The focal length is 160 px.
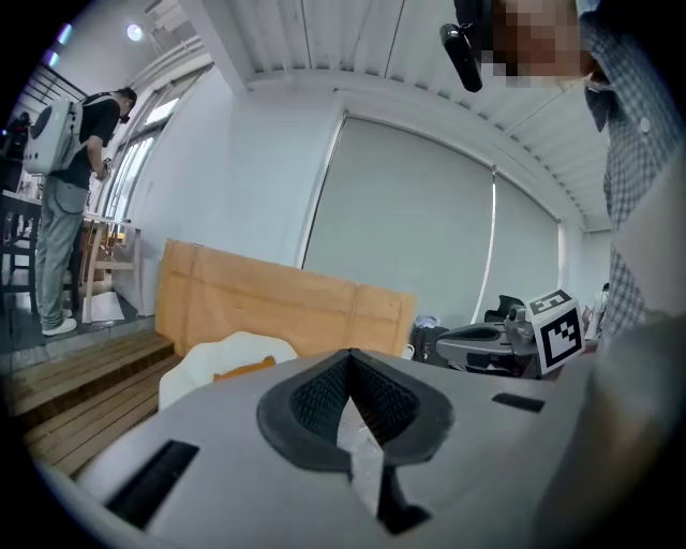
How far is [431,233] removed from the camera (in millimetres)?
1266

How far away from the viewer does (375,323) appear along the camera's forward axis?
1.013 metres

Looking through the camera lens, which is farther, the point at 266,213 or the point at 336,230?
the point at 336,230

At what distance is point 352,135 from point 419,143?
66.2 cm

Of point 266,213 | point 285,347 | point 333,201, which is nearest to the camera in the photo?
point 285,347

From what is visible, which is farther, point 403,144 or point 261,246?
point 403,144

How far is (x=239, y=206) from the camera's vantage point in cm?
101.5

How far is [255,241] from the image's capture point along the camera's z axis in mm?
1024

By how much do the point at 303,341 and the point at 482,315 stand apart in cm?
173.5

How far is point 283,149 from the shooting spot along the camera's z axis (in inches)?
39.96

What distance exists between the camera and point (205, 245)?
1.009 m

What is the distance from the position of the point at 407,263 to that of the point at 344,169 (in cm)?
93.1

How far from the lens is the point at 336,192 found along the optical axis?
121.0cm

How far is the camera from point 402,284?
126.3 centimetres

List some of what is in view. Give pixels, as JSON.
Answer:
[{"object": "cushion", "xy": [242, 370]}]

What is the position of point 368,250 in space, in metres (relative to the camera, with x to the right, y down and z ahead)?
(0.176, -0.172, 1.236)

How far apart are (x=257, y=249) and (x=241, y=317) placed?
1.577ft

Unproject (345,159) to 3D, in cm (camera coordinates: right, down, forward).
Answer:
(0.2, -96.2, 121.0)
